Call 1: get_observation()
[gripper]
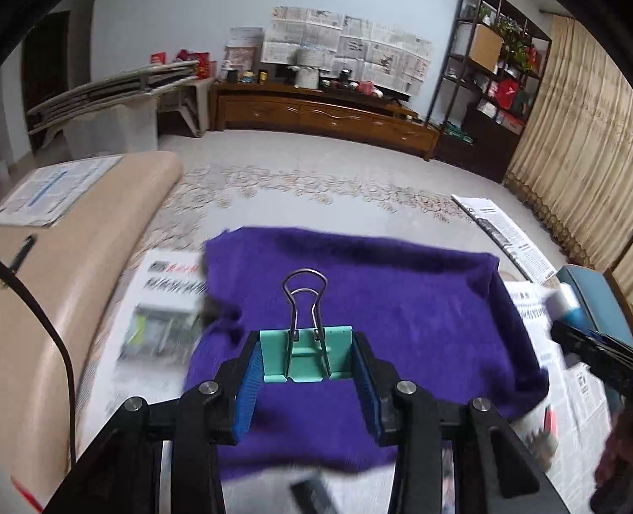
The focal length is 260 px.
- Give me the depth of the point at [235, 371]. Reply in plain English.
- Looks like 3.1 inches.
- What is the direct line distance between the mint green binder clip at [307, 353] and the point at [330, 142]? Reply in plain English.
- Approximately 75.8 inches.
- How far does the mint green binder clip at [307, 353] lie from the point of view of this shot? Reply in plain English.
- The camera is 4.2 inches from the mint green binder clip at [307, 353].
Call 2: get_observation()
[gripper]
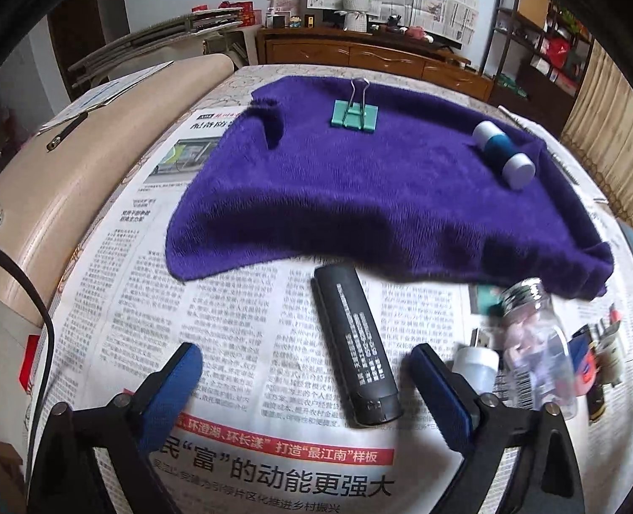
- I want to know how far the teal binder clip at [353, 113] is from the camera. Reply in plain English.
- Roughly 8.5 inches from the viewpoint.
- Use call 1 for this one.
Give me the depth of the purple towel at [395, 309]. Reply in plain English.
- Its depth is about 10.0 inches.
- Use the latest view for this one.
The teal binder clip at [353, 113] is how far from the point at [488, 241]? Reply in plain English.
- approx 6.7 inches
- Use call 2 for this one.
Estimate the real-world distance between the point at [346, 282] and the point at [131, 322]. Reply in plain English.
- About 4.7 inches apart.
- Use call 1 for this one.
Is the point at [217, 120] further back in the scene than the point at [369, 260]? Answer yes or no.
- yes
